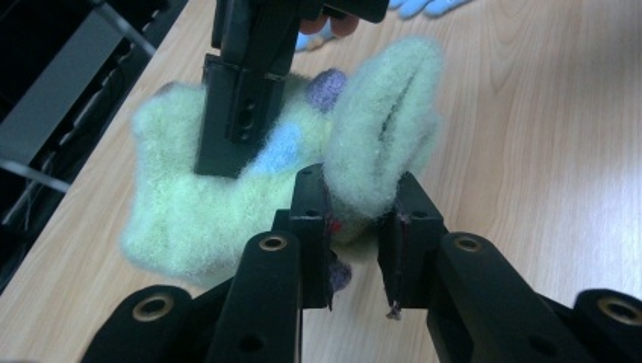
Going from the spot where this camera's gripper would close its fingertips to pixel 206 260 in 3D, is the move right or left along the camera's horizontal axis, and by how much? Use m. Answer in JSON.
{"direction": "left", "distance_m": 0.043}

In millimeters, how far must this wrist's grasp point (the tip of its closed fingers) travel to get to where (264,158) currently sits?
35

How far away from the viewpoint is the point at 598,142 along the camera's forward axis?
0.649 ft

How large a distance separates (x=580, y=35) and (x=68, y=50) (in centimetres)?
176.5

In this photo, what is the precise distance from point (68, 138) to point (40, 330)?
1.822 metres

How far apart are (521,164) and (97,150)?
19.19 inches

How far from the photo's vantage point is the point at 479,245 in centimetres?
6.9

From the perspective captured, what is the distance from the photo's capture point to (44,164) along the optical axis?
147.8 centimetres

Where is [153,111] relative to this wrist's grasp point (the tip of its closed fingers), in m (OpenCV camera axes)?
(-0.069, -0.031, 0.002)

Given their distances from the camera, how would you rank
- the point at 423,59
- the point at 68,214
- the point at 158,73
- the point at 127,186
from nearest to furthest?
the point at 423,59 < the point at 127,186 < the point at 68,214 < the point at 158,73

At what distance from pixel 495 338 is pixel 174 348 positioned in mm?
48

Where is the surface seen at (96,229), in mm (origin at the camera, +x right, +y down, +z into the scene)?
(-249, 54, 362)

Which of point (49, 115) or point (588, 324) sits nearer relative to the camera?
point (588, 324)

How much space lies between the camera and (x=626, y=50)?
0.708 feet

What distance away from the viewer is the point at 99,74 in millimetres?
1842

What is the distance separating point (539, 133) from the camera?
0.214 metres

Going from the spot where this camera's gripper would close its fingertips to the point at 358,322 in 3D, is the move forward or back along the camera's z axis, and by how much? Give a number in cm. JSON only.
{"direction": "forward", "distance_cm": 9.5}

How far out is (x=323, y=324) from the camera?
215mm

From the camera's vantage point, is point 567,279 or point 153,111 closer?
point 153,111

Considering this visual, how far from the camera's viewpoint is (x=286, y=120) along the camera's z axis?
0.120m

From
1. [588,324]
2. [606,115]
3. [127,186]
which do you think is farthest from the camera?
[127,186]

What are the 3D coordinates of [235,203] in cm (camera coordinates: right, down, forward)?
(-2.8, 0.7, 11.0)

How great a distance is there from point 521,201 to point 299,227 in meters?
0.182

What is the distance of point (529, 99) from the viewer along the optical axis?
0.746ft

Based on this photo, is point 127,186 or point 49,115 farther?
point 49,115

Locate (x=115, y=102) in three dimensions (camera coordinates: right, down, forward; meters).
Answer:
(-1.099, -0.427, 1.758)

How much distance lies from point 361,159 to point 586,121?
0.204 meters
